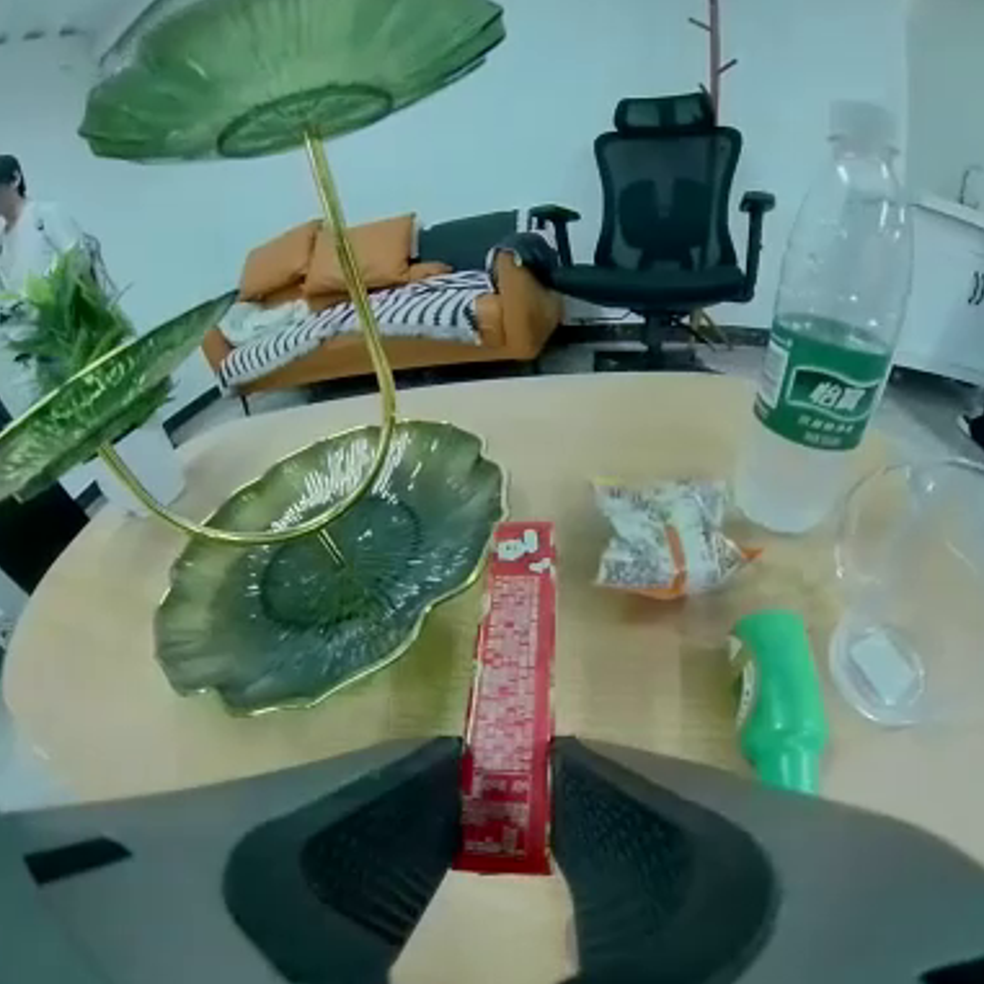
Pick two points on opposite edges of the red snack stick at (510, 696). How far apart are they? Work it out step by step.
Physical span ≈ 2.4 cm
Edge pixels: (471, 696), (551, 698)
Span in the image = √((551 − 471)² + (698 − 696)²) = 80 px
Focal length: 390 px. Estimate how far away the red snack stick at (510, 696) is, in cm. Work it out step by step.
Depth = focal length × physical span ÷ span in the image = 390 × 2.4 ÷ 80 = 11.7 cm
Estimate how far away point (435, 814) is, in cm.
9.0
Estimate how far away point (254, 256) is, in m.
1.619
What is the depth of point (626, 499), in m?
0.215
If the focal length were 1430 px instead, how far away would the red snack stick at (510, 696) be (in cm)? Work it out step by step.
Depth = focal length × physical span ÷ span in the image = 1430 × 2.4 ÷ 80 = 42.9 cm
